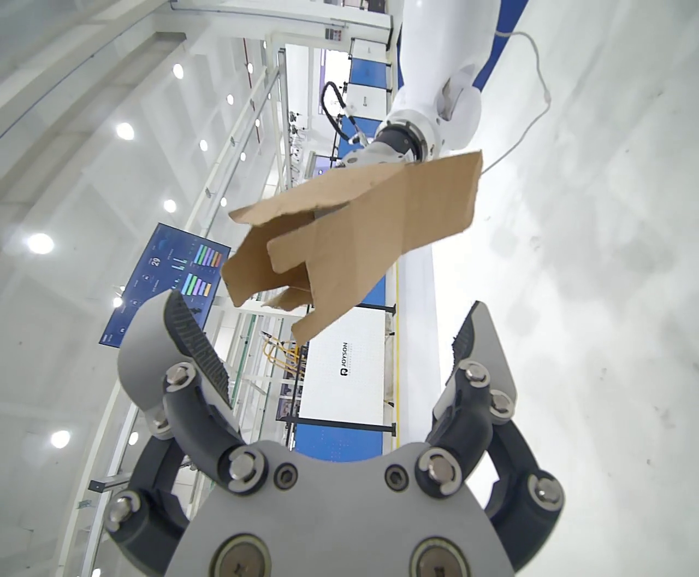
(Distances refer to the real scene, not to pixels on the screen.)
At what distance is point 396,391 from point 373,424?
0.44 m

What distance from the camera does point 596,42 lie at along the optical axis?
0.27m

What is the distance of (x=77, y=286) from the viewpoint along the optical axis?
396.7 centimetres

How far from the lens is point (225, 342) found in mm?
6086

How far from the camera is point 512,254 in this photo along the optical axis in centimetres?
40.2

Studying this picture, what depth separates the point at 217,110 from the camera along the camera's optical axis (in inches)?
268.44

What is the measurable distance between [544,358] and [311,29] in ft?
28.98

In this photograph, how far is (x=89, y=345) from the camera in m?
4.11

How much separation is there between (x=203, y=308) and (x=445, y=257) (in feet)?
10.59

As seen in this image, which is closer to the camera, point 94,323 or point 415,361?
point 415,361

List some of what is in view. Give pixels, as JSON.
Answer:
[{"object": "carton", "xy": [371, 218]}]

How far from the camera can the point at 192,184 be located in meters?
6.04

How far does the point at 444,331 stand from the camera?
587 millimetres

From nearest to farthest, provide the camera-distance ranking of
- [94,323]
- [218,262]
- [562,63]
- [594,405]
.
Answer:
[594,405], [562,63], [218,262], [94,323]

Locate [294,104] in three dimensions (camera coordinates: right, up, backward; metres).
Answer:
(-1.263, 5.286, -7.039)

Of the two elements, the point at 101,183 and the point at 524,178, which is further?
the point at 101,183

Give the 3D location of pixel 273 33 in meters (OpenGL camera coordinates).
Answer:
(-1.684, 6.568, -6.158)

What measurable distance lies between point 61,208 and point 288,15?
21.366 ft
